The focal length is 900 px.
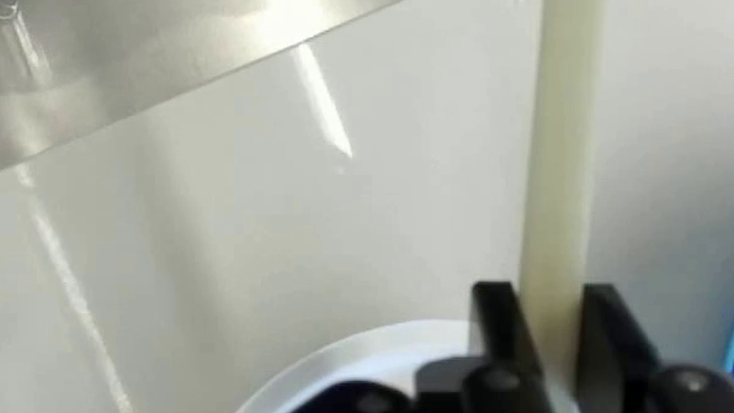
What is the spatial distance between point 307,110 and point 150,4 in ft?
0.682

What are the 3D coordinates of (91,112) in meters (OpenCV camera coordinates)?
(-0.140, -0.047, 0.468)

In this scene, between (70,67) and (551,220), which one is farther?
(70,67)

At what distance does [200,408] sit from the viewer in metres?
0.294

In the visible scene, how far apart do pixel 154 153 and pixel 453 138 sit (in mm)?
97

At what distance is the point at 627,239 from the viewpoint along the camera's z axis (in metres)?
0.293

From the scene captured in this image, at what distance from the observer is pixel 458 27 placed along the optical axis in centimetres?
29.3

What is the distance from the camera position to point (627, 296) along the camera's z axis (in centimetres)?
29.3

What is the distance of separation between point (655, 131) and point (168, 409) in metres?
0.183

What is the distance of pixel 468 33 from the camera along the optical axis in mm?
293

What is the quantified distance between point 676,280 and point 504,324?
164 mm

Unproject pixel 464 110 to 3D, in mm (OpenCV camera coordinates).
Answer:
(32, -31, 293)

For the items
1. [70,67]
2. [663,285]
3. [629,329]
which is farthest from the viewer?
[70,67]

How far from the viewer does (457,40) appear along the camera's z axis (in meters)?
0.293

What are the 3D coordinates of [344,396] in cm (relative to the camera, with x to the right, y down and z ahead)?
(-0.3, 2.6, 12.0)

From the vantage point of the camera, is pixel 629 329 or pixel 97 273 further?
pixel 97 273

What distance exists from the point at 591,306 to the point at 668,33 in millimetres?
166

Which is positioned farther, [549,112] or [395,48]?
[395,48]

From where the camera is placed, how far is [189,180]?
0.294m

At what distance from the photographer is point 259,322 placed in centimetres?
29.4

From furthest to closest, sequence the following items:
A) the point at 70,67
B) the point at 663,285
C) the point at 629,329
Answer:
the point at 70,67 > the point at 663,285 > the point at 629,329

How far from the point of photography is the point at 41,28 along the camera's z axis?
46.7 cm

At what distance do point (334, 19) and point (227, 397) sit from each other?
23.5cm
